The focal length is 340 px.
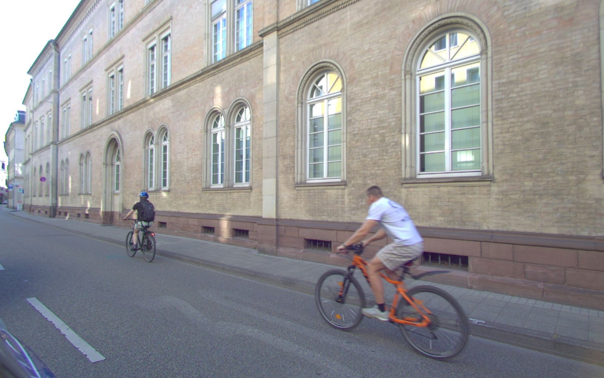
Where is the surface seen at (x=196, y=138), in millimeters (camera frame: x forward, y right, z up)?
(12350, -3886, 1812)

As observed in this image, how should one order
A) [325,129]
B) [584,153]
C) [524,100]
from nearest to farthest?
[584,153], [524,100], [325,129]

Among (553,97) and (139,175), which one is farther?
(139,175)

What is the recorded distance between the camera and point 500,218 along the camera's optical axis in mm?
5381

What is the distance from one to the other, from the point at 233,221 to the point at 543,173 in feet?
26.2

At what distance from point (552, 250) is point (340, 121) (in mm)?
5074

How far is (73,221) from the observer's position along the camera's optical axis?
23.0m

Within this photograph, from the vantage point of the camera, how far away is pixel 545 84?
506cm

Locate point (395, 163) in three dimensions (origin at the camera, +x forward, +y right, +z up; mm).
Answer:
(6618, 1830, 486)

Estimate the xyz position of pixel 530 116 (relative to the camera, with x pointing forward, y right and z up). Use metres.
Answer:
(5.15, 3.43, 1.05)

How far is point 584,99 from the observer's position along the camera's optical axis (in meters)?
4.75

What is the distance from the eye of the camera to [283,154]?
345 inches

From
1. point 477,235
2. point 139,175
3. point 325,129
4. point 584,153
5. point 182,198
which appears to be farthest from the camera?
point 139,175

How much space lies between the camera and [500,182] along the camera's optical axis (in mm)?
5407

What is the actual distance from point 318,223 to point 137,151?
11.9 m

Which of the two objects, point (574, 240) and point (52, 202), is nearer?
point (574, 240)

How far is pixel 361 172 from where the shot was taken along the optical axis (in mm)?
7164

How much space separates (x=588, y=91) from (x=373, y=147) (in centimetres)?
338

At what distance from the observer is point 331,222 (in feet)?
25.0

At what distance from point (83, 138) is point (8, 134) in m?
50.8

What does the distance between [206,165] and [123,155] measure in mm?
7938

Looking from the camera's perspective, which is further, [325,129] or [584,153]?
[325,129]

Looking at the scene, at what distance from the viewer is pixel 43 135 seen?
30.9m
